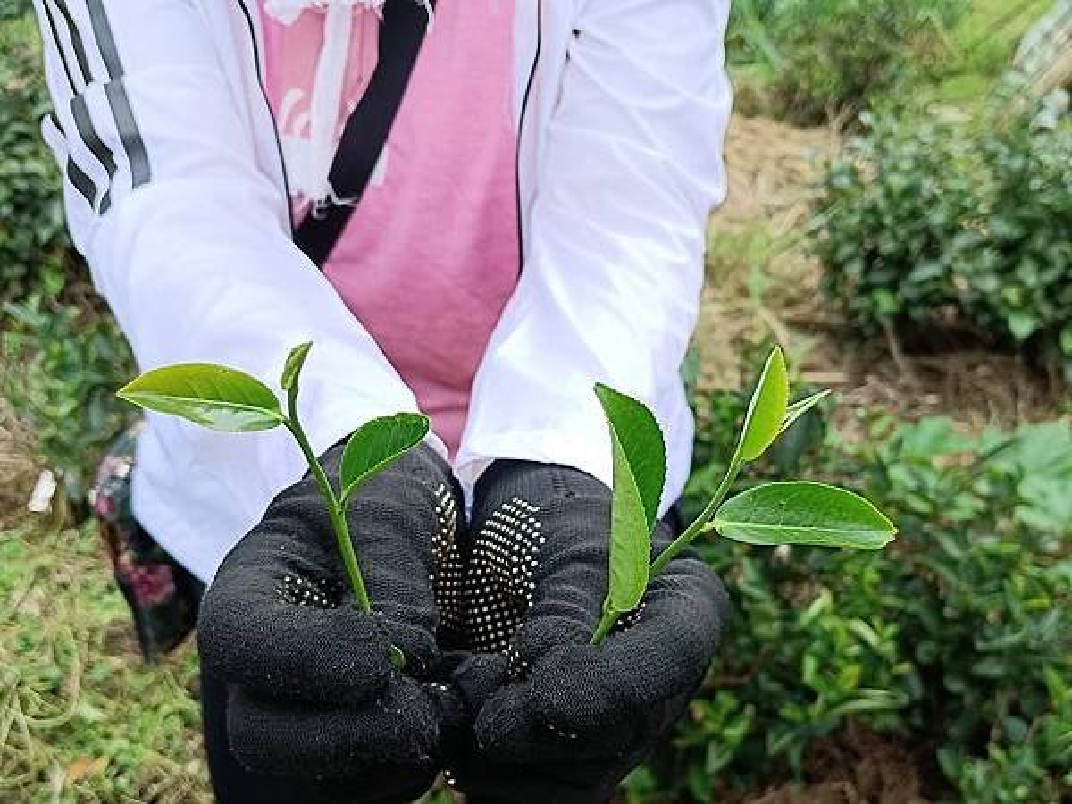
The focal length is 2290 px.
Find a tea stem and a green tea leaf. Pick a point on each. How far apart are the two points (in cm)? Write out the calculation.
Tea stem: at (331, 506), depth: about 61.5 cm
Green tea leaf: at (633, 495), depth: about 57.4 cm
Gap in the image plane: about 8.0 cm
Depth gap = 61.5 - 57.4 = 4.1 cm
Distance = sqrt(gap in the image plane^2 + depth gap^2) = sqrt(8.0^2 + 4.1^2) = 9.0 cm
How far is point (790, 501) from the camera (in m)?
0.589
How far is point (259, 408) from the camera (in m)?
0.590
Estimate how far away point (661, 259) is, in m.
0.873
